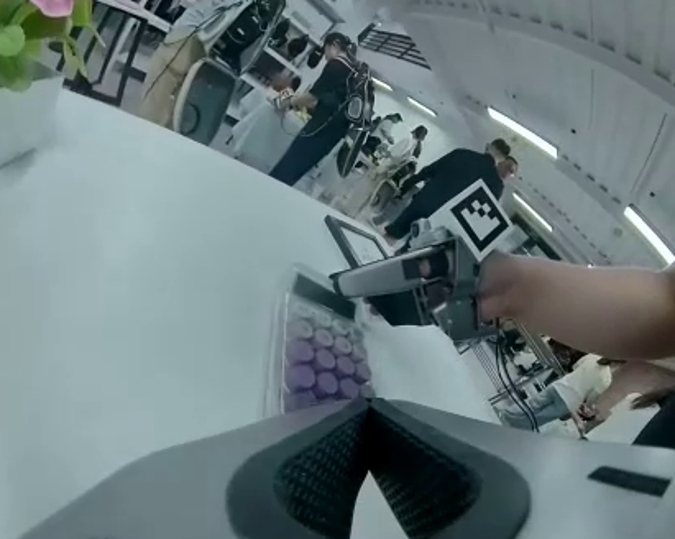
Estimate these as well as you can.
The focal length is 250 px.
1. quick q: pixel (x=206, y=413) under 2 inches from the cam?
No.
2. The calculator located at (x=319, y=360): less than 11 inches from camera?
Yes.
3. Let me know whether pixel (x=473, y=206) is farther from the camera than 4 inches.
Yes.
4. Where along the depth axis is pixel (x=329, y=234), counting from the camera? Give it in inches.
I'd say 16.7 inches.
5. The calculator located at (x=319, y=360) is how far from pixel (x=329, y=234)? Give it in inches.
Estimated: 11.2 inches.
